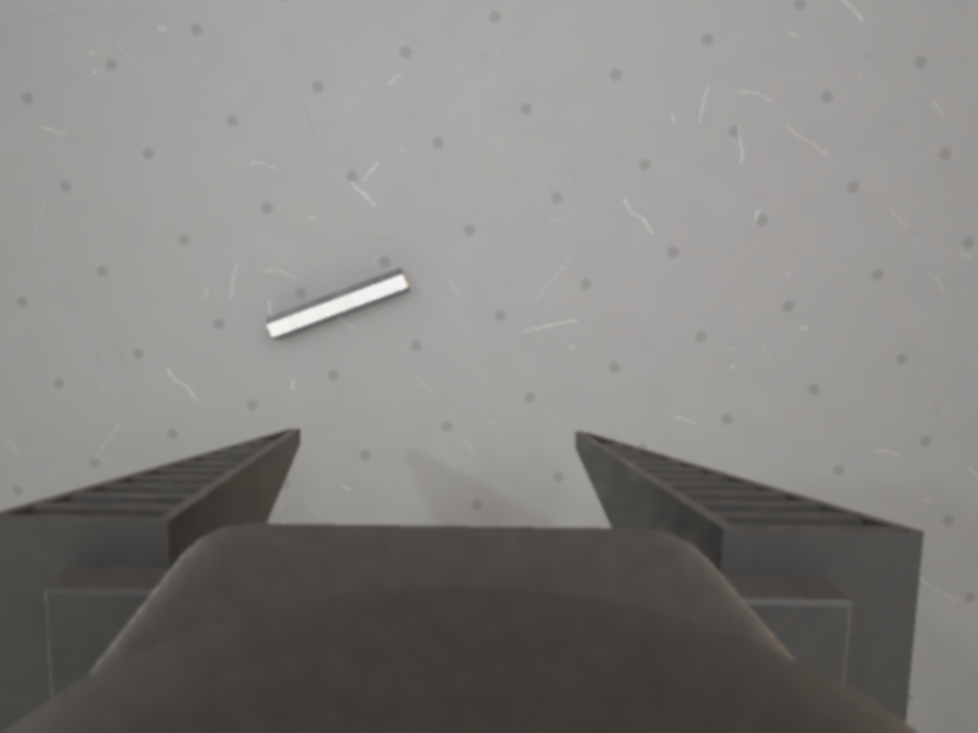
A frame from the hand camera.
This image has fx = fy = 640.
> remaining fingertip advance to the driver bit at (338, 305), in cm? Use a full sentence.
The fingertips would come level with the driver bit at (338, 305) after a forward move of 4.4 cm.
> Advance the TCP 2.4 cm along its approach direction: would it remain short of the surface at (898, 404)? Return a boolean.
True
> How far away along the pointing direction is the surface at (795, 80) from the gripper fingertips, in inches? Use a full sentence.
Along the gripper's pointing direction, the surface at (795, 80) lies ahead of the fingertips by 1.9 in.
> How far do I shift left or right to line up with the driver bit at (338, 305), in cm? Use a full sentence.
In the left-right direction, the driver bit at (338, 305) is displaced from the claw by 3.1 cm left.
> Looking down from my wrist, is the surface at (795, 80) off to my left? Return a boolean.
False
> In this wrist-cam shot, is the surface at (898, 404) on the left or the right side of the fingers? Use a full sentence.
Horizontally, the surface at (898, 404) is offset from the gripper to the right.
